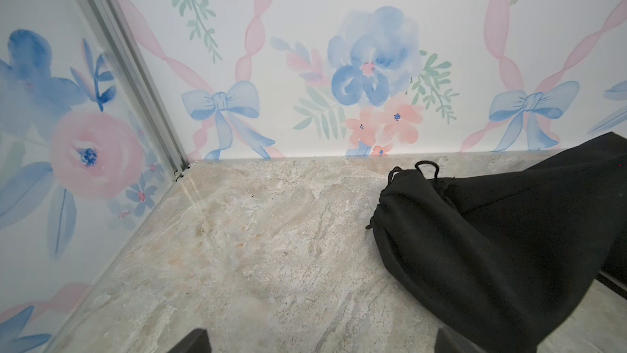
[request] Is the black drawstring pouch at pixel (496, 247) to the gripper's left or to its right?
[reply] right
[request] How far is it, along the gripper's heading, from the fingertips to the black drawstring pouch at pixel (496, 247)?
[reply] about 0.102 metres
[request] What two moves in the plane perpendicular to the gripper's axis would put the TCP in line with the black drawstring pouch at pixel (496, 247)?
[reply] 0.150 metres to the right, 0.035 metres down
